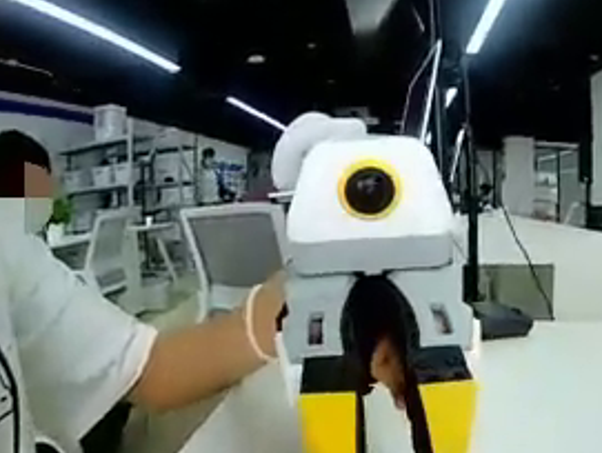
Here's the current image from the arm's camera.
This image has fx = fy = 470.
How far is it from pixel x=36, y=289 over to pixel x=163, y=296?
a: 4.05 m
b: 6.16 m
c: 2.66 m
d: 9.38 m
a
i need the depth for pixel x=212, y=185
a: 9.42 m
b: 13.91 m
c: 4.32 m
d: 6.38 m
d
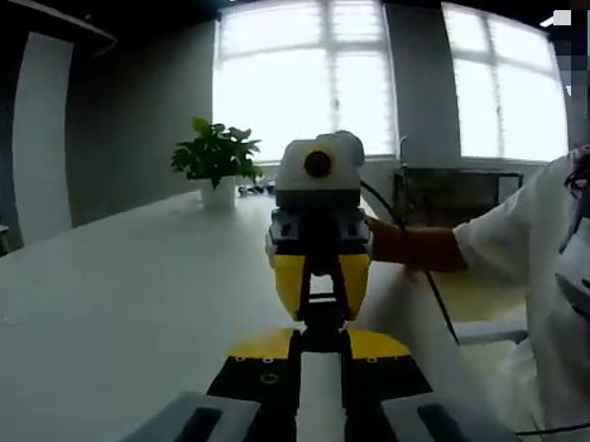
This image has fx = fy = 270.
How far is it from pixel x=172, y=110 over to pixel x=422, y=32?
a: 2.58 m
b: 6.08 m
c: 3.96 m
a
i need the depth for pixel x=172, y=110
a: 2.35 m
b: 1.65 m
a
